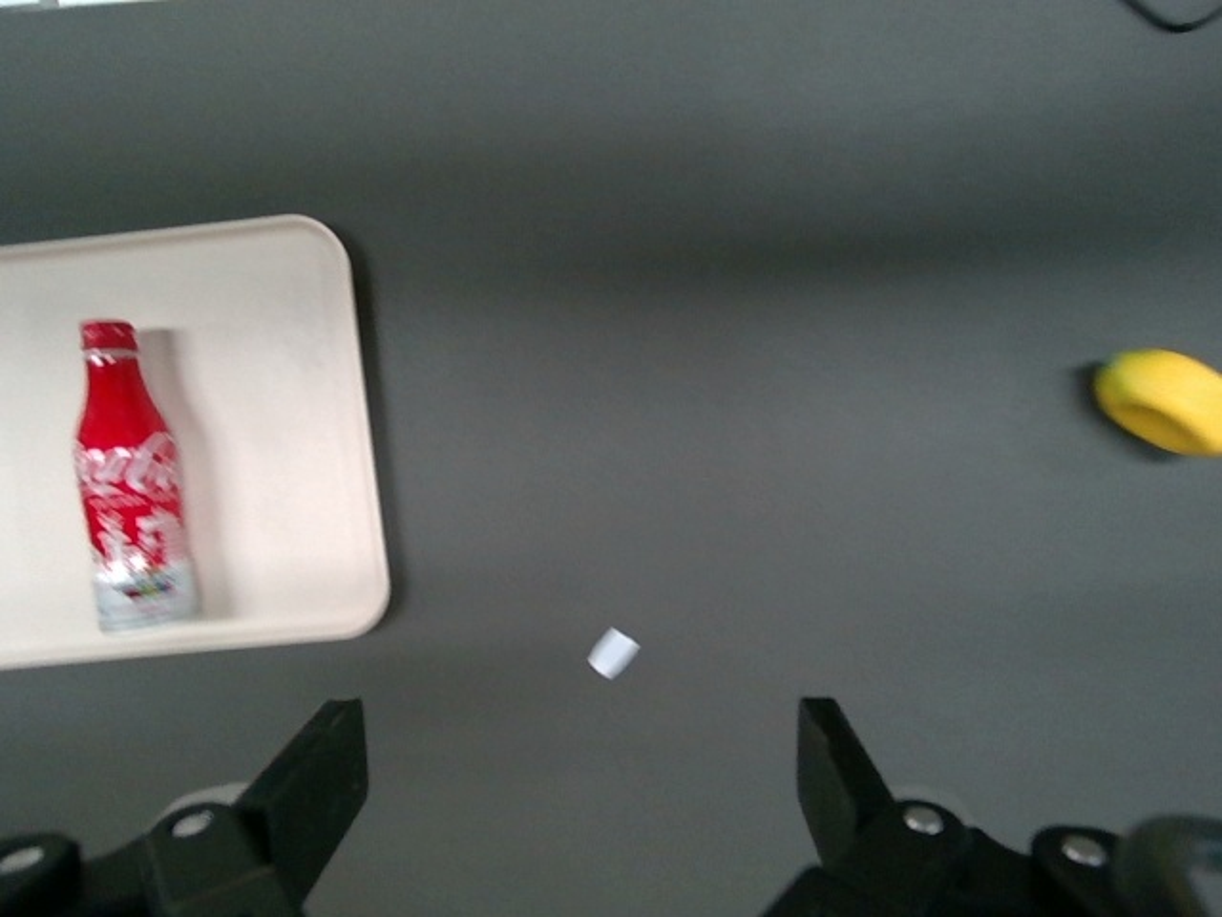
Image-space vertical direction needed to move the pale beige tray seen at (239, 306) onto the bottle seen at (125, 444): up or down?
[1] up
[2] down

[2]

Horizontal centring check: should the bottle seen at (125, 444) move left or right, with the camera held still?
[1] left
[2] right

[2]

